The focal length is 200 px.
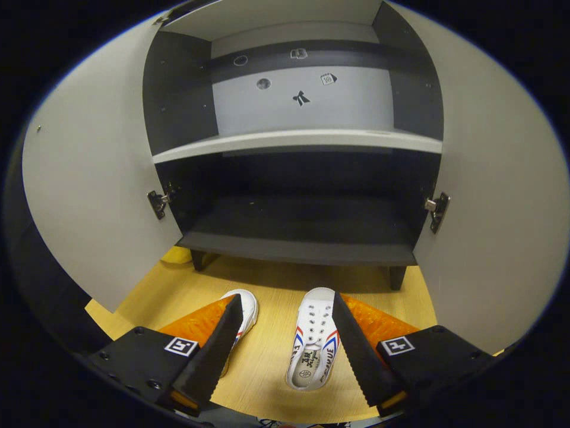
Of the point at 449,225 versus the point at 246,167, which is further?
the point at 246,167

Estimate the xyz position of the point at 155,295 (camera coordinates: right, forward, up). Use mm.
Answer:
(-299, 322, -208)

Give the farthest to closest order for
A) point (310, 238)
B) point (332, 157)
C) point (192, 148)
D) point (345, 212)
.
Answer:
point (332, 157) > point (345, 212) > point (310, 238) > point (192, 148)

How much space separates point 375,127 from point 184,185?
0.48 m

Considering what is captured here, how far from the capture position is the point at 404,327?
7.6 centimetres

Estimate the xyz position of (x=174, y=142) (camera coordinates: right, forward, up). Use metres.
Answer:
(-0.243, 0.340, 0.180)

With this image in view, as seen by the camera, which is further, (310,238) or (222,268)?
(222,268)

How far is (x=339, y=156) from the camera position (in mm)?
434

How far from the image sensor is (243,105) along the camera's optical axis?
0.44 meters

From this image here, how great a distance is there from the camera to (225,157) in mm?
500

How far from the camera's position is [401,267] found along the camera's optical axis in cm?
27.4

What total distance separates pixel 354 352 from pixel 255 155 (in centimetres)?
50.2

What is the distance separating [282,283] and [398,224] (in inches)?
10.13

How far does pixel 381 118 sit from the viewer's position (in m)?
0.38

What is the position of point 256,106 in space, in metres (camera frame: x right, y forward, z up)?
(-0.077, 0.434, 0.329)

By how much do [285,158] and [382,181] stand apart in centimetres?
25.7

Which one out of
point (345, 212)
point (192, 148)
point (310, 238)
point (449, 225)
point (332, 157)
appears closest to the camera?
point (449, 225)

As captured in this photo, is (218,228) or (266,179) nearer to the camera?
(218,228)

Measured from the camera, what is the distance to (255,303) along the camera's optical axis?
28.9 cm

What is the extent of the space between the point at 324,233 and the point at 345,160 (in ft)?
0.78

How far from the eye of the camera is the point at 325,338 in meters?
0.20

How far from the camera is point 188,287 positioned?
348mm

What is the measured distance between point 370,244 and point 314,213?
0.445ft
